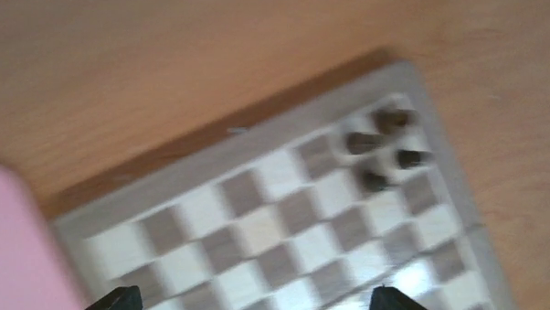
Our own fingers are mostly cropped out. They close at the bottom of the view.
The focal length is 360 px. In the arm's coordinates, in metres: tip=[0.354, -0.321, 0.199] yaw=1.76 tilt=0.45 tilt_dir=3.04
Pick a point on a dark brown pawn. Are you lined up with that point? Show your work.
Dark brown pawn: at (390, 122)
Where the gripper would land: (225, 227)
Gap right in the picture ~ 0.124 m
Gap up in the picture ~ 0.077 m
Picture right, in the arm's axes = (cos(yaw), sin(yaw)) = (cos(1.76), sin(1.76)) = (-0.188, 0.982)
Picture up, in the arm's axes = (-sin(yaw), cos(yaw)) = (-0.982, -0.188)
Move = gap right * picture right + gap up * picture up = 0.124 * (-0.188, 0.982) + 0.077 * (-0.982, -0.188) = (-0.099, 0.107) m
New position = tip + move = (0.354, -0.321) + (-0.099, 0.107) = (0.255, -0.214) m
Length of the move = sqrt((-0.099)**2 + 0.107**2) = 0.146 m
Lined up (within 0.02 m)? 0.146 >= 0.02, so no
